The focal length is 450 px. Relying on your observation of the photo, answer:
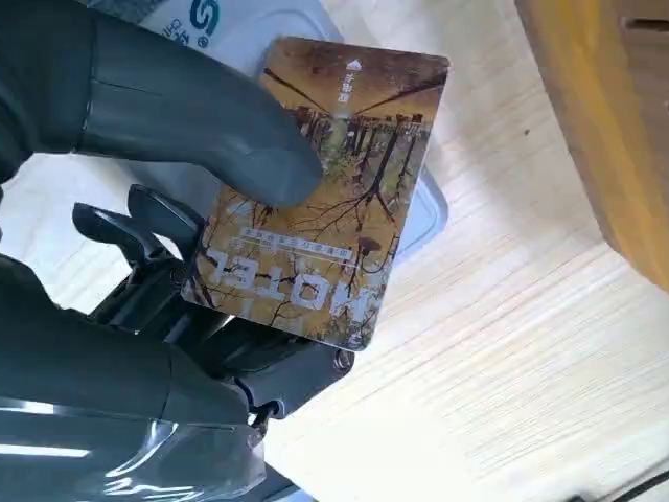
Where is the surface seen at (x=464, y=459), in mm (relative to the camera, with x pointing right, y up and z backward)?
(87, -140, -304)

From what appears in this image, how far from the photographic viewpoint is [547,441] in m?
0.306

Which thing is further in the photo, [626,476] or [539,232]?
[626,476]

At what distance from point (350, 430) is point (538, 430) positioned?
125 mm

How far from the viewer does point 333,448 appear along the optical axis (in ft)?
0.936

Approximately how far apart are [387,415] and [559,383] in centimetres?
10.8

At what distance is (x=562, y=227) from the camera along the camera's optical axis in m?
0.234

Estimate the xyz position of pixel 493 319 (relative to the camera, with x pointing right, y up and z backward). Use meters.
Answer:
(0.088, -0.038, -0.255)

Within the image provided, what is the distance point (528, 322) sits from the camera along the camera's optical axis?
25.9 cm

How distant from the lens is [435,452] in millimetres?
297

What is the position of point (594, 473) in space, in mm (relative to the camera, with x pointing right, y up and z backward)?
(185, -159, -328)

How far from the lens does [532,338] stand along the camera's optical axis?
0.263 metres

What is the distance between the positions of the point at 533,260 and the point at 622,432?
164mm

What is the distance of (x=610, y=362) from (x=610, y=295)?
51mm

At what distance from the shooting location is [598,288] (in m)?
0.255

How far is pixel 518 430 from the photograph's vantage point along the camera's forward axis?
29.7 centimetres

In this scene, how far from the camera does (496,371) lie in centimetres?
27.1

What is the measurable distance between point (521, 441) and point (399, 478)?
0.084 meters

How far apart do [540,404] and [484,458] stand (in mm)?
55
